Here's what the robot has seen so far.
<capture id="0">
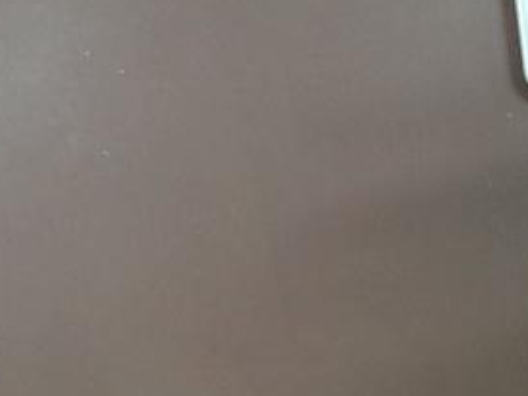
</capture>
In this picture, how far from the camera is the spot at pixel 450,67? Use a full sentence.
From where the picture was taken, the spot at pixel 450,67 is about 63.8 cm away.
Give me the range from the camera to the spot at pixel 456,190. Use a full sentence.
Seen from the camera, the spot at pixel 456,190 lies at a depth of 65.5 cm.
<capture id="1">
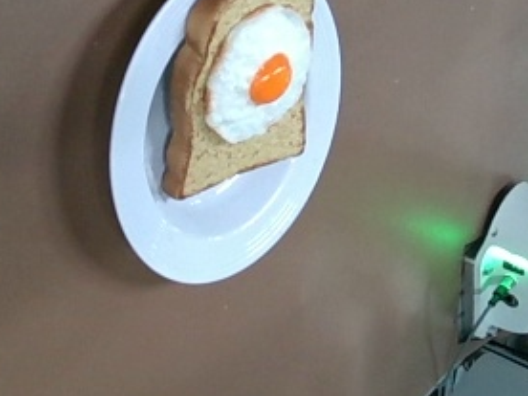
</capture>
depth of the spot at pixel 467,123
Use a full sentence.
The estimated depth of the spot at pixel 467,123 from the camera is 84.2 cm.
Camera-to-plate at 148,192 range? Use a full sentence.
The plate at 148,192 has a depth from the camera of 44.5 cm.
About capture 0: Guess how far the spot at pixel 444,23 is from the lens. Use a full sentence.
From where the picture was taken, the spot at pixel 444,23 is about 63.1 cm away.
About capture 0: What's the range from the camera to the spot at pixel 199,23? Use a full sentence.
Seen from the camera, the spot at pixel 199,23 lies at a depth of 61.7 cm.
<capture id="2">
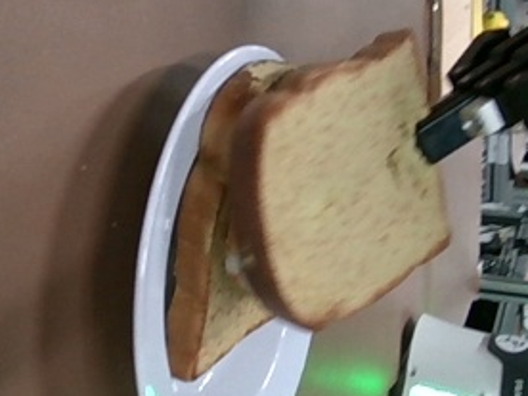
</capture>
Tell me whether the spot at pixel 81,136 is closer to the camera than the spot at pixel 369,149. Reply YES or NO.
YES
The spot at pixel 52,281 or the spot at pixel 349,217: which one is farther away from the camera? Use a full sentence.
Given the spot at pixel 52,281 and the spot at pixel 349,217, the farther one from the lens is the spot at pixel 349,217.
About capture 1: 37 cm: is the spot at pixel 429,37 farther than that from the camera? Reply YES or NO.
YES
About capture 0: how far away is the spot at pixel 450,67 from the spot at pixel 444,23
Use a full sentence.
The vector from the spot at pixel 444,23 to the spot at pixel 450,67 has a length of 3.7 cm.
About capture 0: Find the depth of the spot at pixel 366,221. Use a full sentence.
The estimated depth of the spot at pixel 366,221 from the camera is 65.3 cm.
